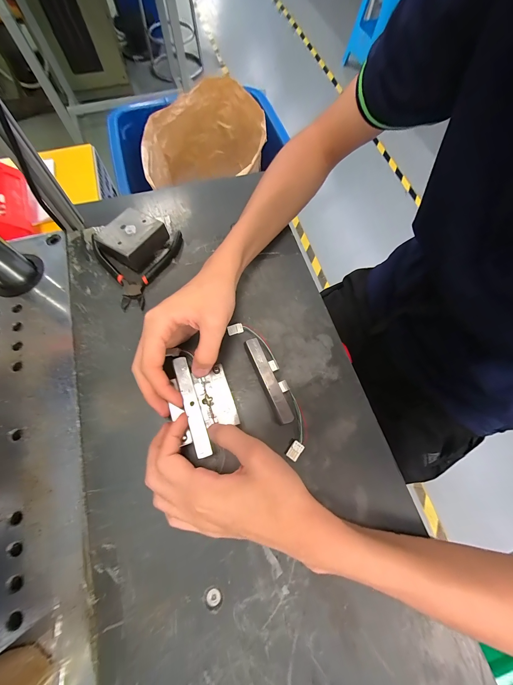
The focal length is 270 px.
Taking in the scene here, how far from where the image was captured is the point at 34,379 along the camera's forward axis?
0.937 ft

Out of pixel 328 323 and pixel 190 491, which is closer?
pixel 190 491

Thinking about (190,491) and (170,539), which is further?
(170,539)

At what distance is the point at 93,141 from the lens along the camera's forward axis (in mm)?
1899

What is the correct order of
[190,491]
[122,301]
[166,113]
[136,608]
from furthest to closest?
[166,113], [122,301], [136,608], [190,491]

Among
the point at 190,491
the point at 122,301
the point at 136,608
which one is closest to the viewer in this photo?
the point at 190,491

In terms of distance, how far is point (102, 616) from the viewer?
0.22 m

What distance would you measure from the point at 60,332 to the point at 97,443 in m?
0.14

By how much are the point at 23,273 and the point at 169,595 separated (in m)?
0.38

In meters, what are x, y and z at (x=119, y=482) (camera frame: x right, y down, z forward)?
(-0.130, 0.133, 0.252)

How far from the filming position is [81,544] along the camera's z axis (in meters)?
0.23

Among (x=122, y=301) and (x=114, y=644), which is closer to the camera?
(x=114, y=644)

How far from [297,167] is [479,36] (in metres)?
0.17

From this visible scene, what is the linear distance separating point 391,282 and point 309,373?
0.941 ft

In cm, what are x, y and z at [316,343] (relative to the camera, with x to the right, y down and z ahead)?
(7.1, 0.2, 31.3)

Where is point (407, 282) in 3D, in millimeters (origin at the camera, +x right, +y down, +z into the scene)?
(245, -97, 430)

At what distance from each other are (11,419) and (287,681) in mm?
338

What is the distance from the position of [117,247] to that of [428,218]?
389 millimetres

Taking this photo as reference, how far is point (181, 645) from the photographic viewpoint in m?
0.21

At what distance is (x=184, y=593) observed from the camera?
0.23 m

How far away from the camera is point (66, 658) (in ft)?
0.68

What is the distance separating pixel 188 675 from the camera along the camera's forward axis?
0.21 metres

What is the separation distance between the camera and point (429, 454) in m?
0.42
